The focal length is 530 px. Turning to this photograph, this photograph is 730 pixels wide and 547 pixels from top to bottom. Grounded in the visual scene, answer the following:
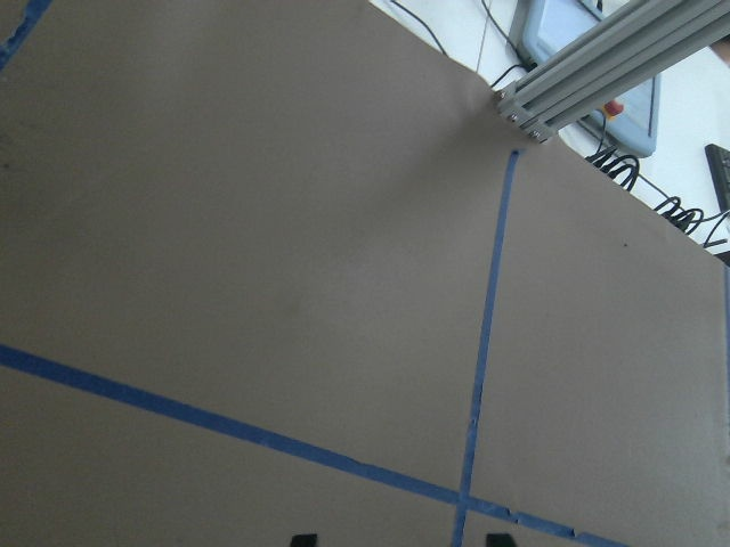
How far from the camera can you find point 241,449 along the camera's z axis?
33.4 cm

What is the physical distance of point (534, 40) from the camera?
0.769 metres

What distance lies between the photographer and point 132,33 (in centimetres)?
36.6

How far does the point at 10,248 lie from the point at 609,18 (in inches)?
18.97

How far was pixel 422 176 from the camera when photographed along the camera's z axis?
1.560ft

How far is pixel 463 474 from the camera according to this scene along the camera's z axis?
0.416m

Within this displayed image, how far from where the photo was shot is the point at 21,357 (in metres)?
0.286

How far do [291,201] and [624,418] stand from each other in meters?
0.401

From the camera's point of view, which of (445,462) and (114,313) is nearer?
(114,313)

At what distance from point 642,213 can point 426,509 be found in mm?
470

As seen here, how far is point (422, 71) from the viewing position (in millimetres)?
511

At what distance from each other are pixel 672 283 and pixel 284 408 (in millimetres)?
527

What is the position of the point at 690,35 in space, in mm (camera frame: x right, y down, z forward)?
(265, -197, 431)

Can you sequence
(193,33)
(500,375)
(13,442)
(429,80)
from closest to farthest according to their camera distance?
1. (13,442)
2. (193,33)
3. (500,375)
4. (429,80)

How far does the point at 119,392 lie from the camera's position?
0.306 m

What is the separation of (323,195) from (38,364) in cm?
22.2

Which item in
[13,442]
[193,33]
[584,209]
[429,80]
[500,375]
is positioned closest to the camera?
[13,442]

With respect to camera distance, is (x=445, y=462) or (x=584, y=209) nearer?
(x=445, y=462)

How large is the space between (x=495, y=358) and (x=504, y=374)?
1.6cm

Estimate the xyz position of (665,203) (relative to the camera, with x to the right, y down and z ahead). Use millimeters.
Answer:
(425, -104, 750)

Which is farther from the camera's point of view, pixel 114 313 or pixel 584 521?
pixel 584 521

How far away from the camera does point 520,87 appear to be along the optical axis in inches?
20.85

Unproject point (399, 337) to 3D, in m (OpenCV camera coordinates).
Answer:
(0.027, 0.048, 0.419)
